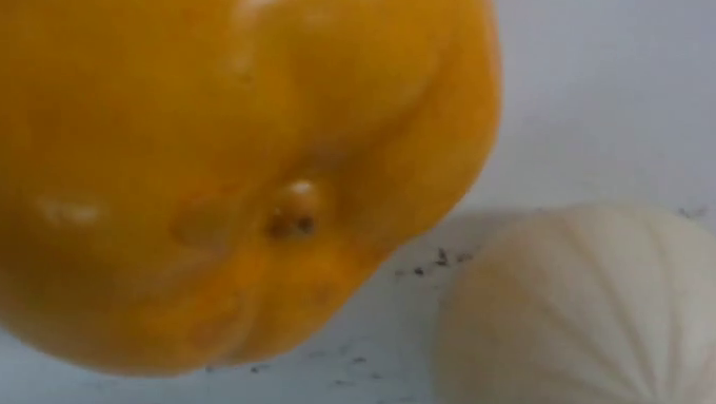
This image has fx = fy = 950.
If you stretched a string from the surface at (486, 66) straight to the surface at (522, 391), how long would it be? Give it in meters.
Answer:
Approx. 0.05 m
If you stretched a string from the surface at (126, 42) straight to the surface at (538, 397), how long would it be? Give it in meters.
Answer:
Approx. 0.08 m
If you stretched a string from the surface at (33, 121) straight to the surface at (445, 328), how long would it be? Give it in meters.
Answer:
Approx. 0.08 m
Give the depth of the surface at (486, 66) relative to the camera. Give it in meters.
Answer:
Approx. 0.12 m
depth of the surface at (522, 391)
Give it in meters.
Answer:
Approx. 0.13 m
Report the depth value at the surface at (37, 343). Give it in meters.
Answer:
Approx. 0.11 m
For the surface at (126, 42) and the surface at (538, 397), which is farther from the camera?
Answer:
The surface at (538, 397)
